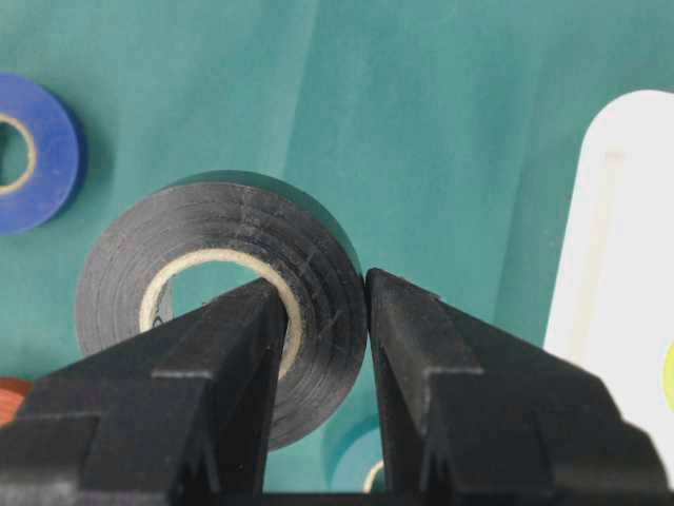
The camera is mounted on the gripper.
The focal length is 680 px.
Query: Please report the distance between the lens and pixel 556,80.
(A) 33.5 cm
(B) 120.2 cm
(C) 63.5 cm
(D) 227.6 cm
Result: A
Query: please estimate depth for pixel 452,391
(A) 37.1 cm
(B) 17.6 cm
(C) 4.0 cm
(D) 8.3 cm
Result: D
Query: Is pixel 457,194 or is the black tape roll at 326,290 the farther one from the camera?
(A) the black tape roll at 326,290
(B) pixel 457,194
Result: B
